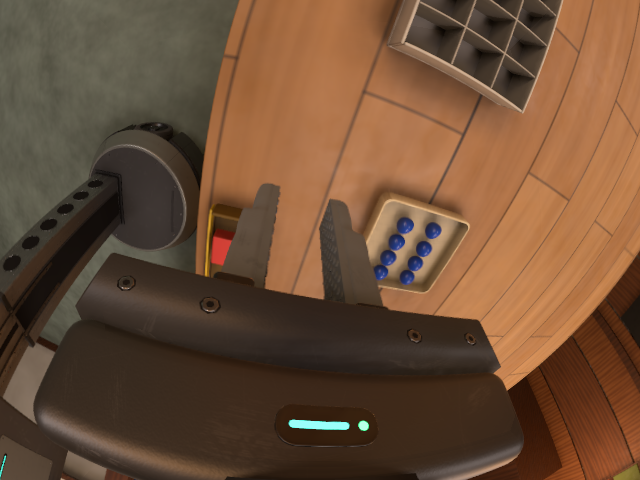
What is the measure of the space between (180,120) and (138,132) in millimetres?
220

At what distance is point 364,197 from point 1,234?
276.9cm

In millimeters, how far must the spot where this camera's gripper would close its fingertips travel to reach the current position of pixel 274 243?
187

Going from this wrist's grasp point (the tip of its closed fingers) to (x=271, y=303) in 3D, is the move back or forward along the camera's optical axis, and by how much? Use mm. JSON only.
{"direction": "back", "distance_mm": 88}

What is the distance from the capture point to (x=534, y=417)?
1998mm

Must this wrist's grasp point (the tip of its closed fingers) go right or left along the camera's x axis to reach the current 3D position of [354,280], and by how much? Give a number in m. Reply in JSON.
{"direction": "right", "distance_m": 0.023}

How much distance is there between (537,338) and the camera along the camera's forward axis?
1.783 ft

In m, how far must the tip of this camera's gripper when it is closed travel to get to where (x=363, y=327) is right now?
0.097

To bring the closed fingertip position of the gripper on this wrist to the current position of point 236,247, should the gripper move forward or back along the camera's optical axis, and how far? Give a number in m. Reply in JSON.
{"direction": "back", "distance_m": 0.058}

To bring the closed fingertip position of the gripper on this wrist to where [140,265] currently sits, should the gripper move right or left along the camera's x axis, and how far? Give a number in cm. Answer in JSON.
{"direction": "left", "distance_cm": 3.3}

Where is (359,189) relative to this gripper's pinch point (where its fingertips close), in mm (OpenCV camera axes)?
(53, -37, 145)

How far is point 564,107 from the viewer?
23.2cm

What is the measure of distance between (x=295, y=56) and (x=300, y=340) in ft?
0.802

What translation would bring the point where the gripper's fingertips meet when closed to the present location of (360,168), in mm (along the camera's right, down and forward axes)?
(52, -56, 131)

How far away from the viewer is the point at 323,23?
198 mm

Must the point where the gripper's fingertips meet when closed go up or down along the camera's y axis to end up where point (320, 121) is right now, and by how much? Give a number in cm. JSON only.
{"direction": "up", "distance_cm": 9.5}

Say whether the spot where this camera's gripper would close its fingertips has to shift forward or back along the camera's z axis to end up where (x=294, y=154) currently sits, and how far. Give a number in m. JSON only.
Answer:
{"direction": "forward", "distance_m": 0.120}

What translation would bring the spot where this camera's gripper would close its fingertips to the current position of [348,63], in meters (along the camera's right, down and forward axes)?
(0.036, -0.143, 0.069)

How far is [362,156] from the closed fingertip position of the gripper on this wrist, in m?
0.151

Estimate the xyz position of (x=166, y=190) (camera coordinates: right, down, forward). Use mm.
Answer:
(-561, -181, 915)
